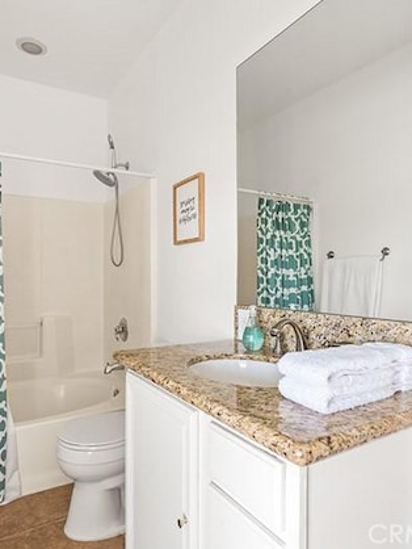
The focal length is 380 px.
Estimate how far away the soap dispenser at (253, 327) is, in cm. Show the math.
Edges: (255, 306), (250, 353)
Actual size ≈ 17.7 cm
Apparent size = √((255 − 250)² + (353 − 306)²) = 47 px
Distance = focal length × actual size ÷ apparent size = 380 × 17.7 ÷ 47 = 143.1 cm
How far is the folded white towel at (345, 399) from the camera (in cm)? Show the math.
Edges: (277, 385), (396, 392)
Actual size ≈ 25.5 cm
Apparent size = √((396 − 277)² + (392 − 385)²) = 119 px
Distance = focal length × actual size ÷ apparent size = 380 × 25.5 ÷ 119 = 81.4 cm
